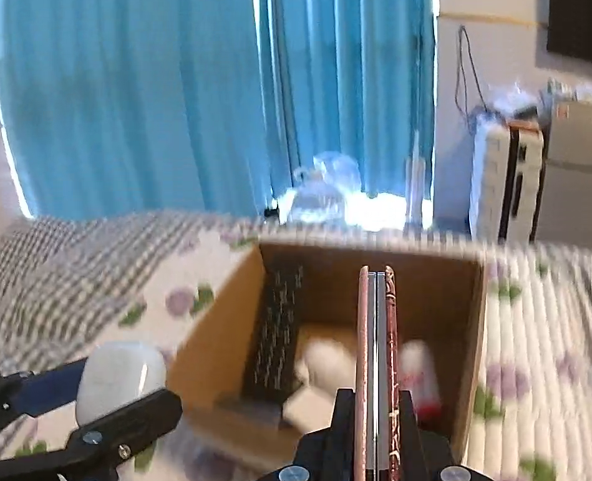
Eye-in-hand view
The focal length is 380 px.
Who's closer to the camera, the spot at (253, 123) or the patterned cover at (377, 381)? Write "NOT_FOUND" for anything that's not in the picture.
The patterned cover at (377, 381).
